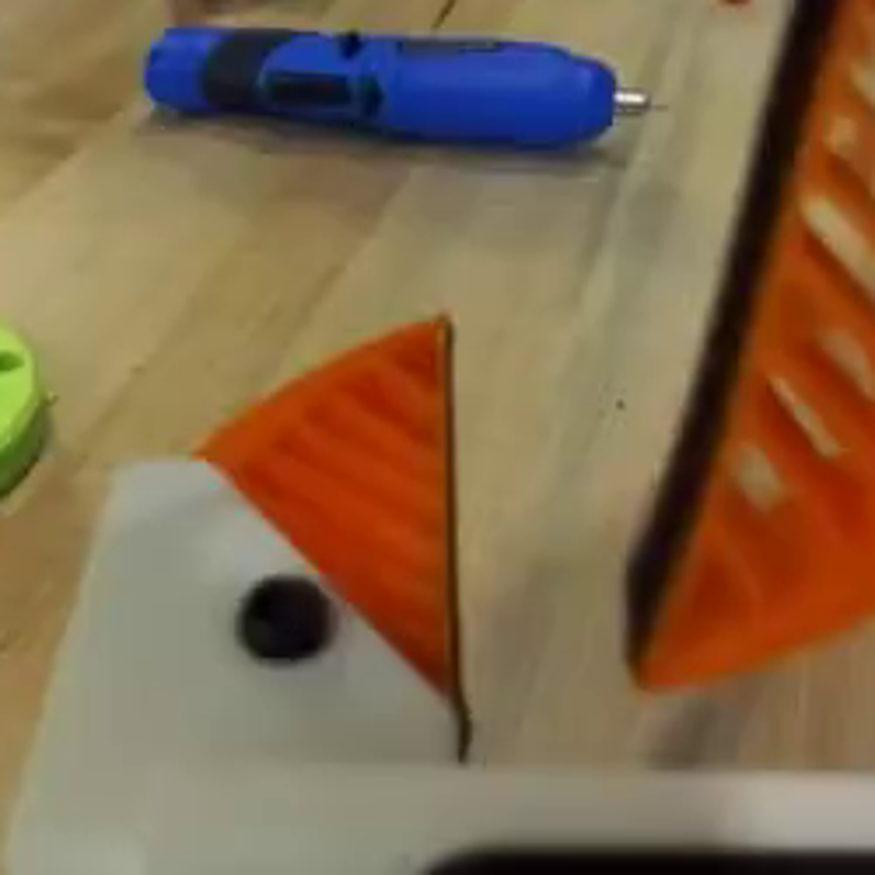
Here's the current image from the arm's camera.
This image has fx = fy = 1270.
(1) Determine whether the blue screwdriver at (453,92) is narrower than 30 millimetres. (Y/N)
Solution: N
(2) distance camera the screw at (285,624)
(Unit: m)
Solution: Looks like 0.11 metres.
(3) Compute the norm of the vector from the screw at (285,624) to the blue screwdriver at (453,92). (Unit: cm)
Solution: It's about 45 centimetres.
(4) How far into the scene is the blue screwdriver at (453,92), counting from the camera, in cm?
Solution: The camera is 54 centimetres from the blue screwdriver at (453,92).
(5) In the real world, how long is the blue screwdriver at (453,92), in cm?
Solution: around 23 centimetres
